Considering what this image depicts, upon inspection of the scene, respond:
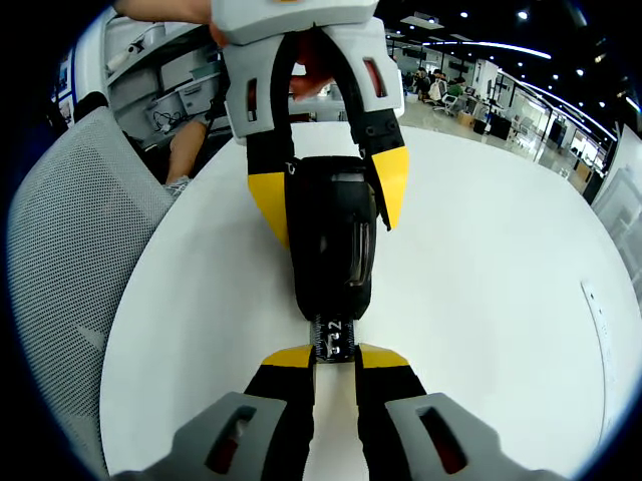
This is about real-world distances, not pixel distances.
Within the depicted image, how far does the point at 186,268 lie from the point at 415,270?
20.3 centimetres

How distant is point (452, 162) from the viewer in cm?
30.1

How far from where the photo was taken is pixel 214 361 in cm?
11.4

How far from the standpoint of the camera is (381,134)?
9.9 cm

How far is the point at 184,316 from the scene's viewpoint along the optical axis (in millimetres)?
134

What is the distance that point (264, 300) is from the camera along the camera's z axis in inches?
5.81

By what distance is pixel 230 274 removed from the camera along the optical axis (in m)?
0.162

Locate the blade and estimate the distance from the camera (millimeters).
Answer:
(333, 338), 111 millimeters

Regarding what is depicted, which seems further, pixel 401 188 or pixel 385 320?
pixel 385 320

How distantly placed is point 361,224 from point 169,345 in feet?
0.539

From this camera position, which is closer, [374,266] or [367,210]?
[367,210]

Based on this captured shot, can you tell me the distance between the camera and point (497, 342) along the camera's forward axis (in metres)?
0.116

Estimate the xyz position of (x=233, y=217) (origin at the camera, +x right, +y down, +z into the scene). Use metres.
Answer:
(-0.101, -0.029, 0.208)

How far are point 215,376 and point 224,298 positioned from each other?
62 mm

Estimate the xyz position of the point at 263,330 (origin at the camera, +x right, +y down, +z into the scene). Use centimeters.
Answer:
(-4.5, 5.8, 13.2)

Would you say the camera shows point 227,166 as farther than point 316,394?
Yes

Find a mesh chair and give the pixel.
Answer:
[71,219]

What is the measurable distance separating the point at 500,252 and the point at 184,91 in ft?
5.215

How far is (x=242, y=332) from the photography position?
13.0 cm
